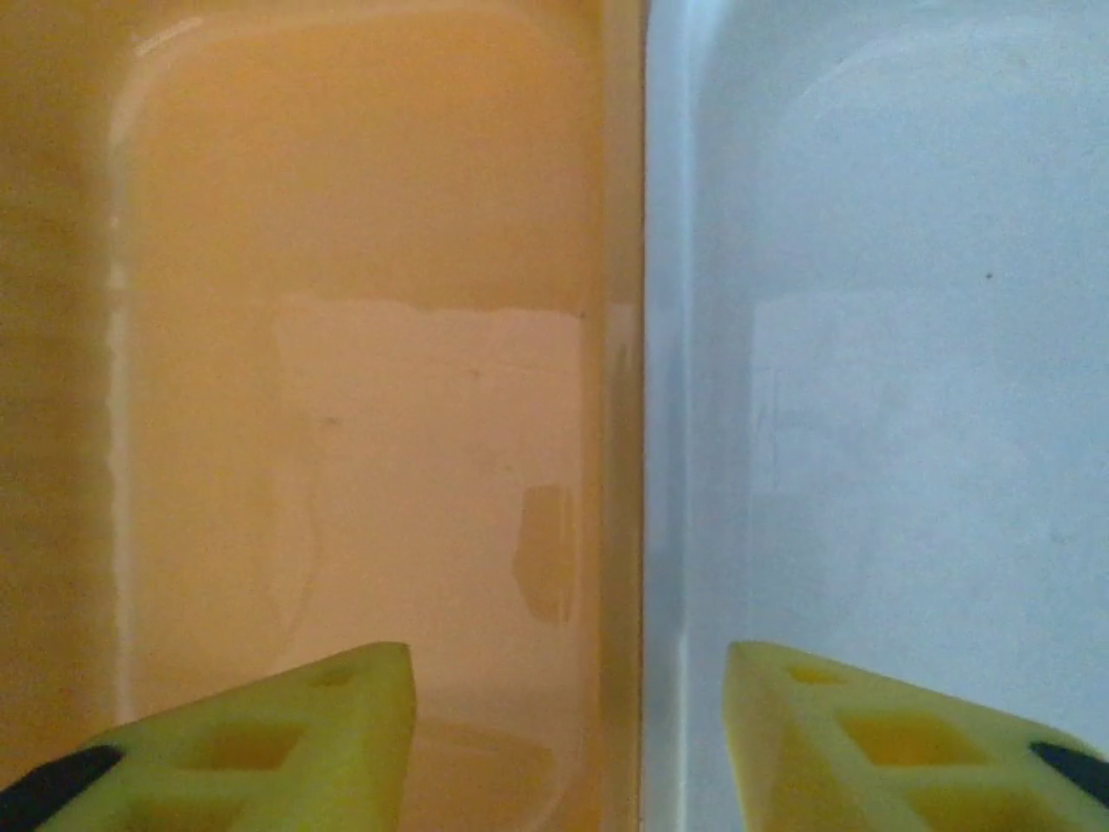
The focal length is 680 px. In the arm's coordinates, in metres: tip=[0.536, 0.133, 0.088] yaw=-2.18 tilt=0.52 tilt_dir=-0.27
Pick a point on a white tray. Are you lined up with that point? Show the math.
White tray: pixel (879, 174)
Where the gripper would land: (618, 583)
Gap right in the picture ~ 0.057 m
Gap up in the picture ~ 0.088 m
Picture right, in the arm's axes = (cos(yaw), sin(yaw)) = (cos(-2.18), sin(-2.18)) = (-0.572, -0.820)
Picture up, in the arm's axes = (-sin(yaw), cos(yaw)) = (0.820, -0.572)
Move = gap right * picture right + gap up * picture up = 0.057 * (-0.572, -0.820) + 0.088 * (0.820, -0.572) = (0.040, -0.097) m
Goal = tip + move = (0.536, 0.133) + (0.040, -0.097) = (0.576, 0.036) m
Length of the move = sqrt(0.040**2 + (-0.097)**2) = 0.105 m
Lined up (within 0.02 m)? 0.105 >= 0.02, so no
